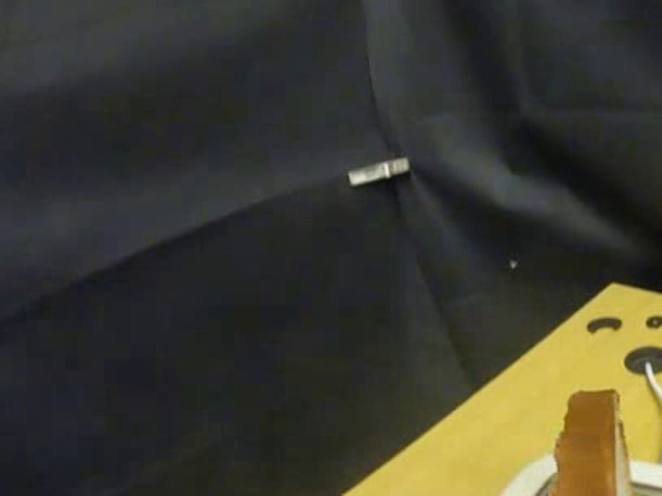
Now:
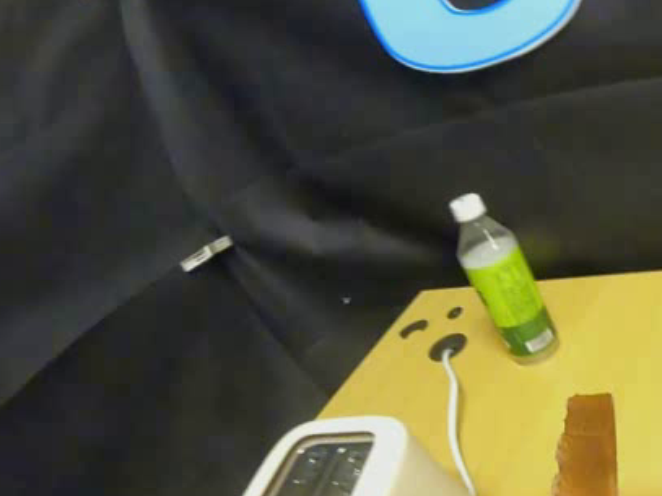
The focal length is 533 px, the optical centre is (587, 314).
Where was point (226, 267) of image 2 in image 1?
[396, 192]
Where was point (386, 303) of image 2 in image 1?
[558, 280]
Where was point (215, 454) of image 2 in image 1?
[312, 393]
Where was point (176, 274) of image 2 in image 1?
[339, 184]
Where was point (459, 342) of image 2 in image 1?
[661, 358]
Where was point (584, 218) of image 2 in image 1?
out of view
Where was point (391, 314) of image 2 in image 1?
[571, 298]
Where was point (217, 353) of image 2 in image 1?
[354, 286]
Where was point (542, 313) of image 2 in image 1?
out of view
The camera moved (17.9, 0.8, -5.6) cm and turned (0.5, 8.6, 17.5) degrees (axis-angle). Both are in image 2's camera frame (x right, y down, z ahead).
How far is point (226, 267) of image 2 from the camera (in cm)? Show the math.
Match in image 1: (396, 192)
Lens distortion: too large to triangulate
Depth ≈ 82.4 cm
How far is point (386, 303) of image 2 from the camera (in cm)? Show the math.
Match in image 1: (558, 280)
Lens distortion: too large to triangulate
Depth ≈ 93.4 cm
